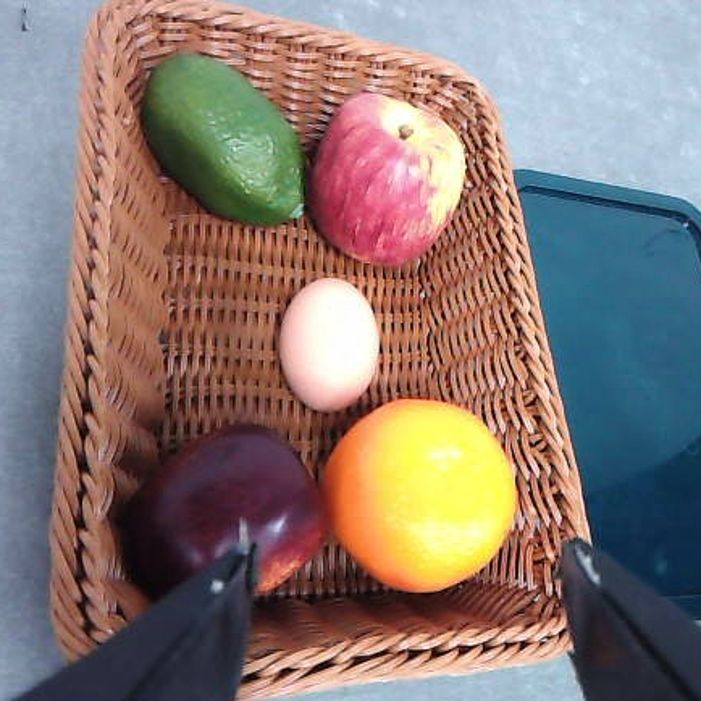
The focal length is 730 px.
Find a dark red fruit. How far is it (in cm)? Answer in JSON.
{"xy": [222, 506], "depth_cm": 24.2}
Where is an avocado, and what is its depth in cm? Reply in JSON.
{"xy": [222, 141], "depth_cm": 31.6}
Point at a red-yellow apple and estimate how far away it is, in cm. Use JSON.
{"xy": [388, 180], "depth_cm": 32.0}
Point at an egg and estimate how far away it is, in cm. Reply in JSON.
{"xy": [328, 343], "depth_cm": 30.8}
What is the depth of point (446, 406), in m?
0.30
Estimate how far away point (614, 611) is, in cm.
9.9
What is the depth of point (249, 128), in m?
0.32
